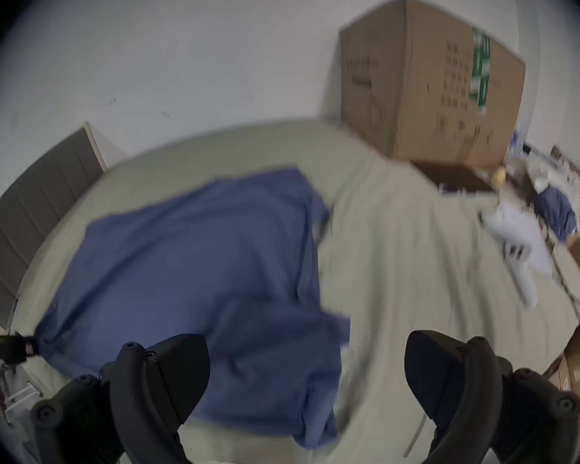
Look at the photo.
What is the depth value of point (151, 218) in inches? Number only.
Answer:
15.0
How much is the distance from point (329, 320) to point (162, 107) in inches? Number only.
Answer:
48.2
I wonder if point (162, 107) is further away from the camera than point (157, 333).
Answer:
yes
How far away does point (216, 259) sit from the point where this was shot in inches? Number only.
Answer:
11.4
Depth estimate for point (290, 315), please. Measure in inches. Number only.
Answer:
8.5
